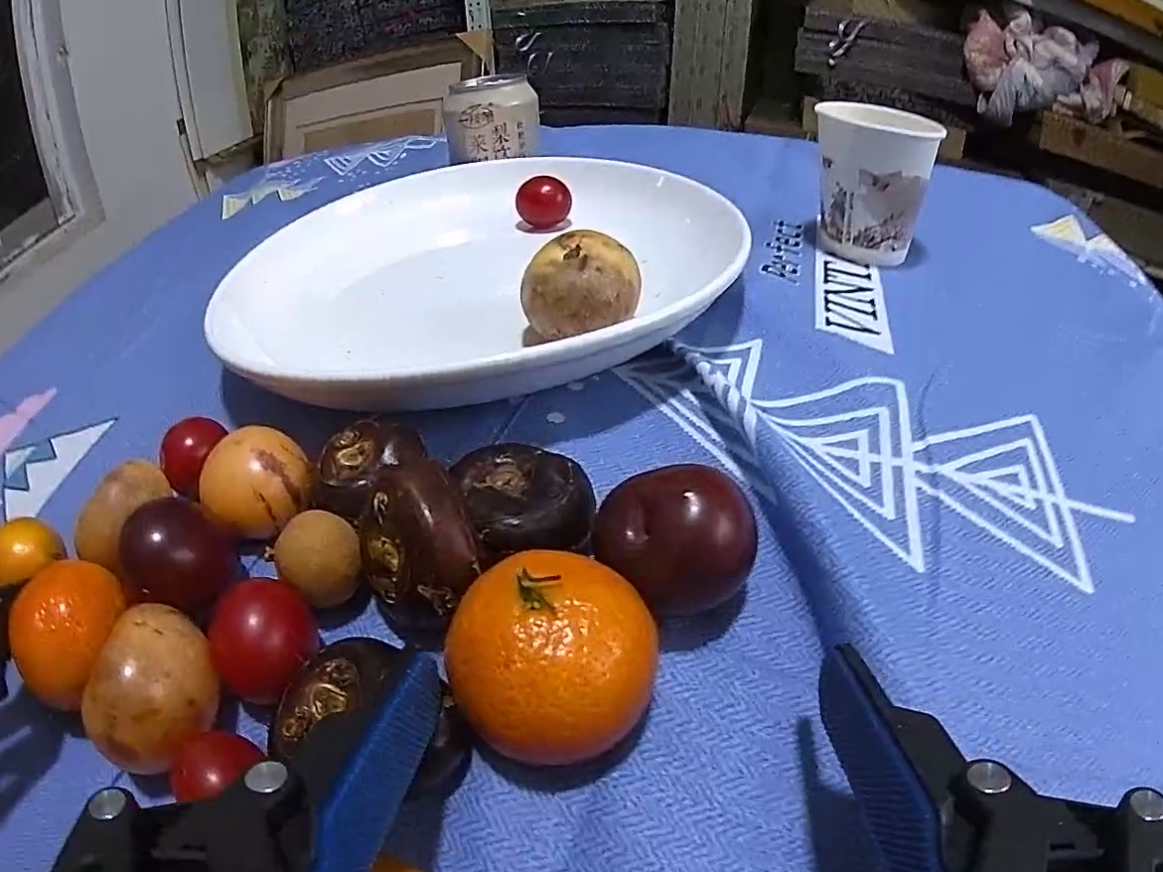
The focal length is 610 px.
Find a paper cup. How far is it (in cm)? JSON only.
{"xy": [878, 154], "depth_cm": 25.6}
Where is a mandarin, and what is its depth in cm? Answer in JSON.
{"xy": [553, 648], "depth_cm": 11.2}
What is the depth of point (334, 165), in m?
0.506
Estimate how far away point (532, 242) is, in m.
0.310
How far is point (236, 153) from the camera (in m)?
1.172
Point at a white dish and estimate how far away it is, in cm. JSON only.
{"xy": [381, 302], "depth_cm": 26.9}
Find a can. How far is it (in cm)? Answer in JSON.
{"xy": [492, 114], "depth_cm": 32.9}
